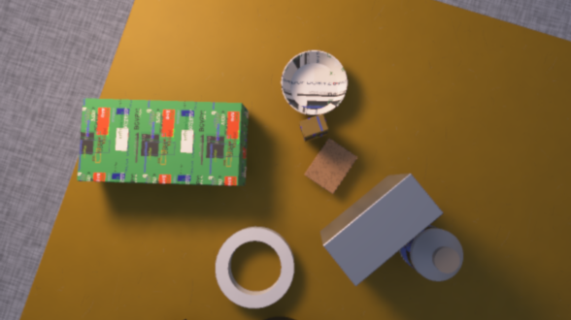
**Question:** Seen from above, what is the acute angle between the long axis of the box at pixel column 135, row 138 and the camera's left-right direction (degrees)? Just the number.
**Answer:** 2

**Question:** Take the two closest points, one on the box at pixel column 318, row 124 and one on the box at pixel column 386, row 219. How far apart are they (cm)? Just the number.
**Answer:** 10.5

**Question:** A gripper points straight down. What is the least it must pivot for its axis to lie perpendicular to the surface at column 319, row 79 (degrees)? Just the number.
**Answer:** 0

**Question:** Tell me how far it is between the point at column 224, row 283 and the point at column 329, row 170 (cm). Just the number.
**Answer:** 21.9

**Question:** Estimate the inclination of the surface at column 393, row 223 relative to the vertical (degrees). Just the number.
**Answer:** 90

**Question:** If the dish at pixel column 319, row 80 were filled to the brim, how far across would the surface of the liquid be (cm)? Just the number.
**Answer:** 9.4

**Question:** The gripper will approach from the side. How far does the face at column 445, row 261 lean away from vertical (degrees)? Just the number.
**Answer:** 90

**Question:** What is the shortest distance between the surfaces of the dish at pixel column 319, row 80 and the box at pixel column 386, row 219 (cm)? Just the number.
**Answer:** 12.6

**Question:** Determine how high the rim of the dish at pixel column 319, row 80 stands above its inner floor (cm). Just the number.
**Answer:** 2.7

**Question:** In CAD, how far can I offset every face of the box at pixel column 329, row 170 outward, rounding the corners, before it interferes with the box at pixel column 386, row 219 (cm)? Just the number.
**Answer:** 3.1

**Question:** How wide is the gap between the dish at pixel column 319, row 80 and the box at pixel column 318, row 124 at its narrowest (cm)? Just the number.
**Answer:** 0.6

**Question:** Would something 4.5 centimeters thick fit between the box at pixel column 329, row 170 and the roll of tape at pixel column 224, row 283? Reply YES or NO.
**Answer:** YES

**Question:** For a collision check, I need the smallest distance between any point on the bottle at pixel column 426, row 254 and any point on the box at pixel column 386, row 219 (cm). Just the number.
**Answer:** 1.7

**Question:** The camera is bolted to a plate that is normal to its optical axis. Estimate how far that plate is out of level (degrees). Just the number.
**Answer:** 4

